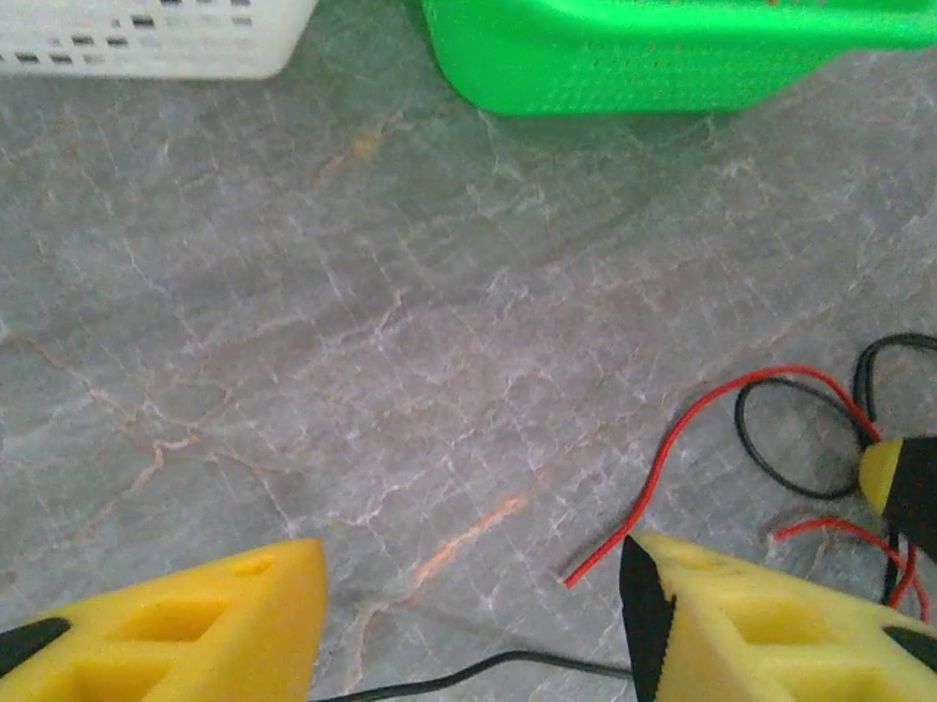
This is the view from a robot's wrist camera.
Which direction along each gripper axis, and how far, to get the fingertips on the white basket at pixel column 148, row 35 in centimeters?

11 cm to the left, 8 cm up and 16 cm forward

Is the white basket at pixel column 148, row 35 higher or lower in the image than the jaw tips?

higher

